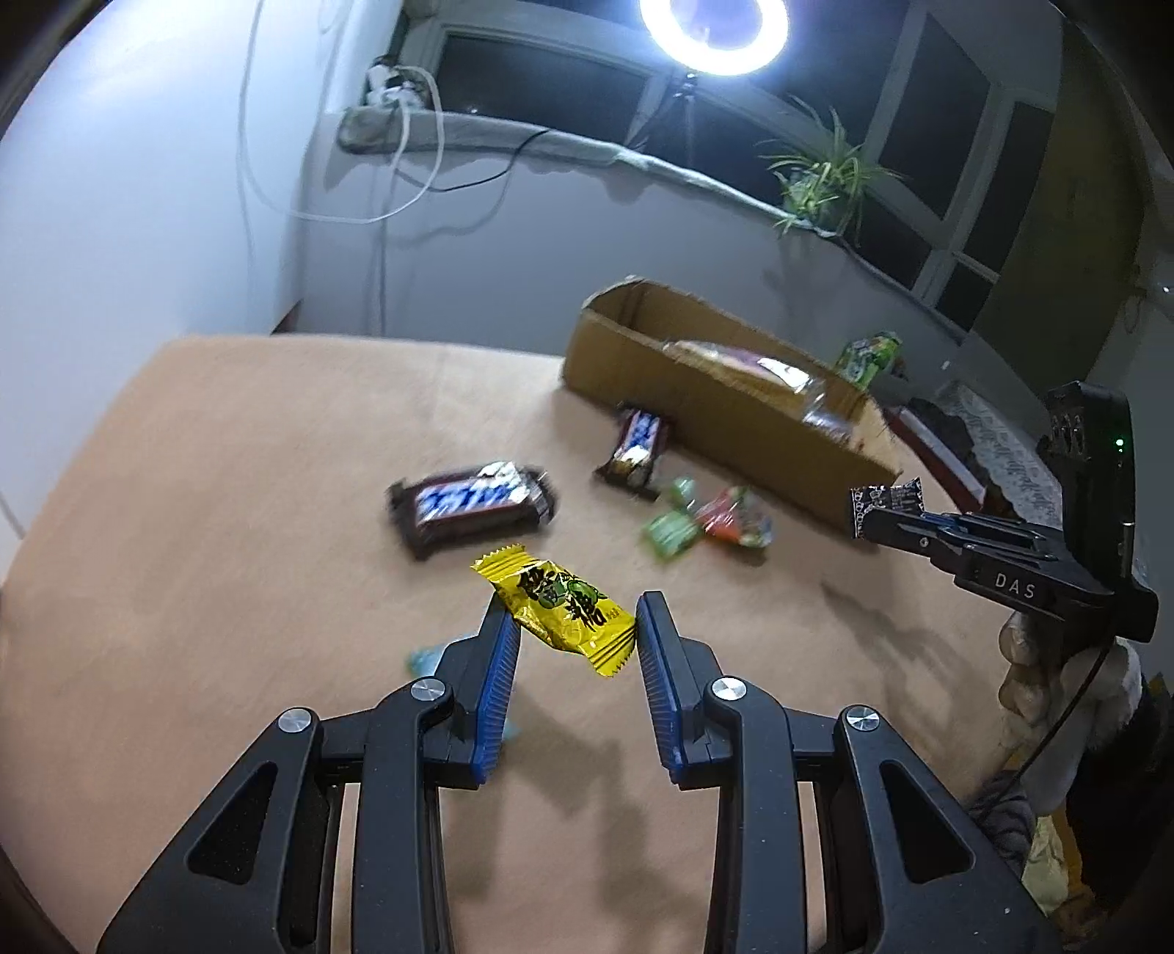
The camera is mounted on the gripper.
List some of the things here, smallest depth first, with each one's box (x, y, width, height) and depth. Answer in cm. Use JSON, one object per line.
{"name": "cardboard box", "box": [562, 278, 338, 255], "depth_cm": 28.9}
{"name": "clear plastic bag", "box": [664, 341, 161, 77], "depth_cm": 31.7}
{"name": "green potted plant", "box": [762, 98, 139, 140], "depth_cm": 56.3}
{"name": "green snack bag", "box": [834, 332, 69, 57], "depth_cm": 83.6}

